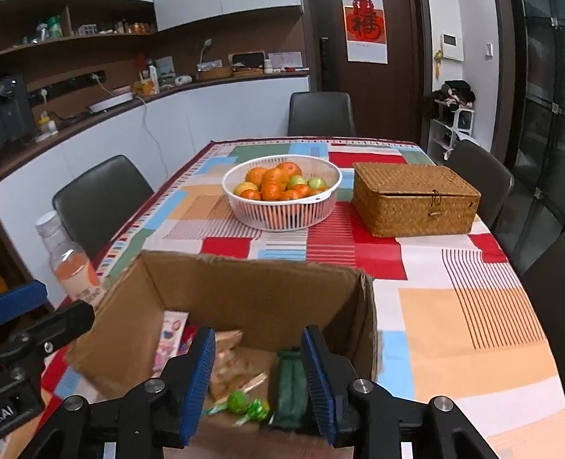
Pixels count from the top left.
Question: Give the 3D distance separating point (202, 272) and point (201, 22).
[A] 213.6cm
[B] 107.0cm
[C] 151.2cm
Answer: A

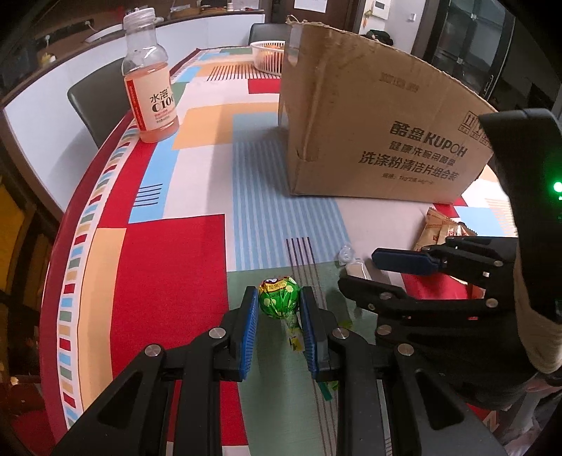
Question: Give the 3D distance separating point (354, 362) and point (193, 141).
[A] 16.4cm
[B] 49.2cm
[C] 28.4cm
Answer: C

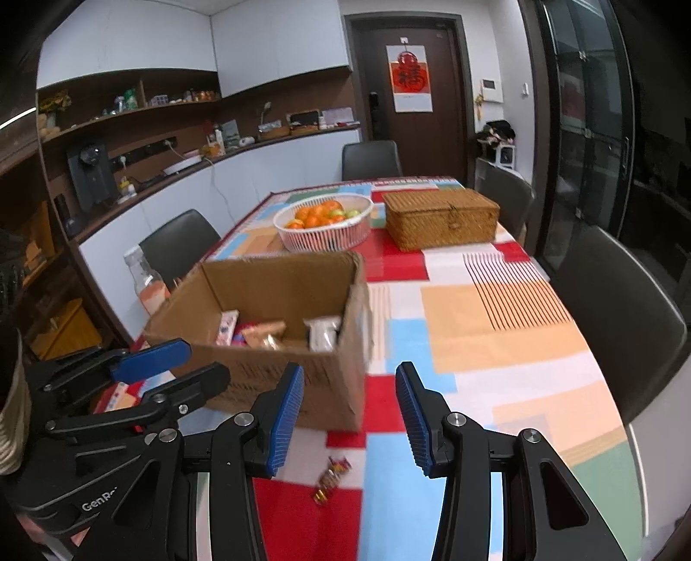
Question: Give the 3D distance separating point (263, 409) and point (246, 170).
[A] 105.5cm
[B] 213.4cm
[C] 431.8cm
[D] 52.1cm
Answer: B

